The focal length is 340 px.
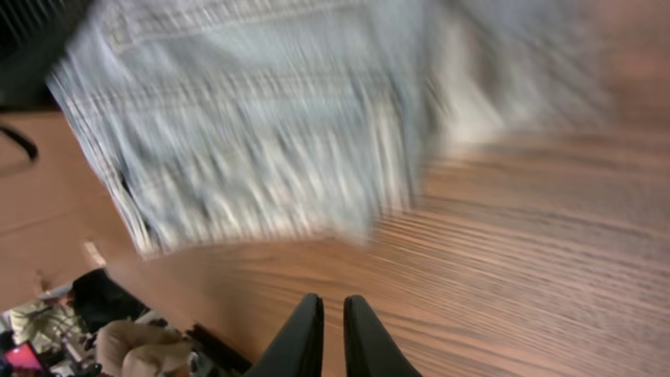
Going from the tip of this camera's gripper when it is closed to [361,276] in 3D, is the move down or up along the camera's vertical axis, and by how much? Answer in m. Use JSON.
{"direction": "down", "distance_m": 0.034}

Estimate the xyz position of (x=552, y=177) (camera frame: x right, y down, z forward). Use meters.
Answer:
(0.102, -0.004, 0.156)

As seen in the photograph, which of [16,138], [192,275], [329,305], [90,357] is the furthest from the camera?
[90,357]

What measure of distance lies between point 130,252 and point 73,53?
515 mm

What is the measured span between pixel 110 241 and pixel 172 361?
144.4 centimetres

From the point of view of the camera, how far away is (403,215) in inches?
8.46

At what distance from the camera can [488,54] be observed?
15.3 cm

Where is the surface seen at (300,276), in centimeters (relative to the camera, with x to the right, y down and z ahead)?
(-2.8, 8.2, 30.9)

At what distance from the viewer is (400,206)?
21.4 centimetres

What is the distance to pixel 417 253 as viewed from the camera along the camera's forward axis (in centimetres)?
21.9

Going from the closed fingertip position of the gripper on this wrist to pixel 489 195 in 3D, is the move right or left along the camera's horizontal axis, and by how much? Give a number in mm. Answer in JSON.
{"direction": "right", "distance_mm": 82}

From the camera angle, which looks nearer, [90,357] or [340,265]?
[340,265]

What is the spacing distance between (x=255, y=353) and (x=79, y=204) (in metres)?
0.55

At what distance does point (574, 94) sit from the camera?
0.14 metres

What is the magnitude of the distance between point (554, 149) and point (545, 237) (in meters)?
0.04

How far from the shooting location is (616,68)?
5.07 inches

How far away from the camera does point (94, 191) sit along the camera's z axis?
610 millimetres

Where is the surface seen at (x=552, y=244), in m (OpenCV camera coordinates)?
(0.109, 0.028, 0.167)

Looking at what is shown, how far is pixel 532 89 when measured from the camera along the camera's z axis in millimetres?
148

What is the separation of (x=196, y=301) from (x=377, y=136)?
42.6cm

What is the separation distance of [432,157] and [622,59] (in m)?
0.09

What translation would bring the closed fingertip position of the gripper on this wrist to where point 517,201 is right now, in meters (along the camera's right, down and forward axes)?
(0.093, -0.028, 0.074)

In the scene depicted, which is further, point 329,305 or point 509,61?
point 329,305

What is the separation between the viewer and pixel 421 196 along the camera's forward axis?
0.20 m

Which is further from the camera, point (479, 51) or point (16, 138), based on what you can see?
point (16, 138)

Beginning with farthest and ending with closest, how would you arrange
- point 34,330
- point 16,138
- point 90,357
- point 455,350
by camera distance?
1. point 34,330
2. point 90,357
3. point 16,138
4. point 455,350

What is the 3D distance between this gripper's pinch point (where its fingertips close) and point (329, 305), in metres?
0.22
